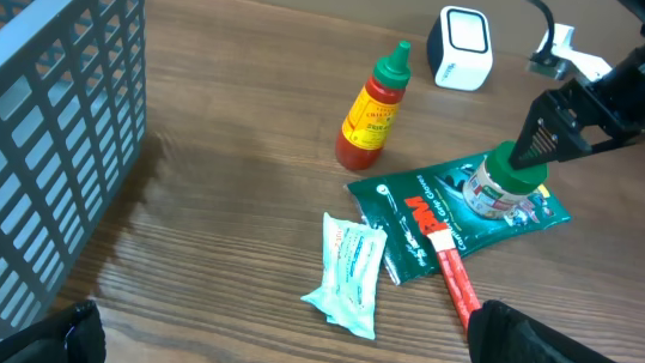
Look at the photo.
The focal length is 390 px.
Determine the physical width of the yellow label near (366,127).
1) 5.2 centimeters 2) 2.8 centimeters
1
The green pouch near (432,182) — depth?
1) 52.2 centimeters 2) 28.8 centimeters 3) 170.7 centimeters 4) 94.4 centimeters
1
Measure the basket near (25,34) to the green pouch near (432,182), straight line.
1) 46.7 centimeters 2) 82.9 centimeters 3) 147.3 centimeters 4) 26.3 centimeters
1
